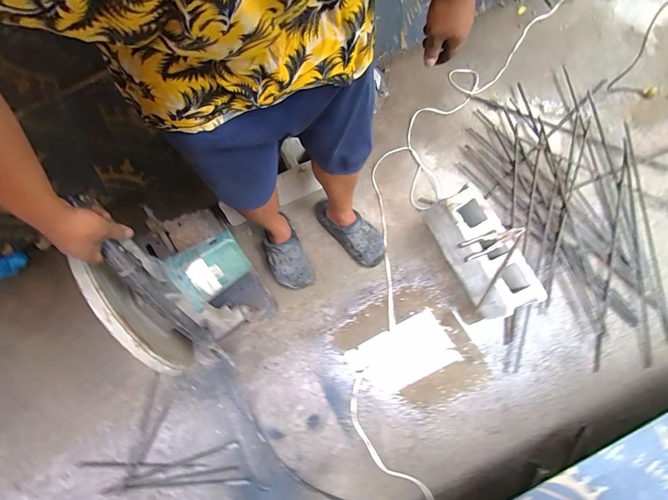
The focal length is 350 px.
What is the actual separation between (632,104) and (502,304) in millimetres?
1170

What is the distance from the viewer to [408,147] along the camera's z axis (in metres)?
1.319

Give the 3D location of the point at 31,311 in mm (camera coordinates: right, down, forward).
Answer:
(-952, 195, 1114)

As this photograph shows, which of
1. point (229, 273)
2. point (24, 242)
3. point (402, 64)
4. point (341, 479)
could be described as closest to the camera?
point (229, 273)

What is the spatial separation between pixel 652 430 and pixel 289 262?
1032mm

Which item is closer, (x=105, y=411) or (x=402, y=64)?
(x=105, y=411)

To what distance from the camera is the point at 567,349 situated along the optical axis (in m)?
1.092

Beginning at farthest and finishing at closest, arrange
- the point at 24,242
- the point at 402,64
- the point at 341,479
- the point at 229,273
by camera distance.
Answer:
the point at 402,64
the point at 24,242
the point at 341,479
the point at 229,273

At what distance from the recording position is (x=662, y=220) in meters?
1.208

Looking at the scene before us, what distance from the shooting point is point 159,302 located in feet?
2.098

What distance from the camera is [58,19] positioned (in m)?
0.276

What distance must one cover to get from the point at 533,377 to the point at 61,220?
1228 mm

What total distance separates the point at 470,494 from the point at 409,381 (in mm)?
338

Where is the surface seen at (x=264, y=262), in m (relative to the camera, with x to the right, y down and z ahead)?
(-0.236, 0.044, 1.196)

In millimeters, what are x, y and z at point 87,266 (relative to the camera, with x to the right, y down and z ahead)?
(-434, 31, 625)

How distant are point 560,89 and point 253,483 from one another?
179.9 cm

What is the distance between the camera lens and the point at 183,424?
104.4cm

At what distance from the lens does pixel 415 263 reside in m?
1.182

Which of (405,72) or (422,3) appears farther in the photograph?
(405,72)

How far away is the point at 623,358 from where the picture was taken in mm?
1079

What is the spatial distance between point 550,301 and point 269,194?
0.981 metres

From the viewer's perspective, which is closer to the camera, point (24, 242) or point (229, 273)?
point (229, 273)

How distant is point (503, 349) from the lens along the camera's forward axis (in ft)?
3.601
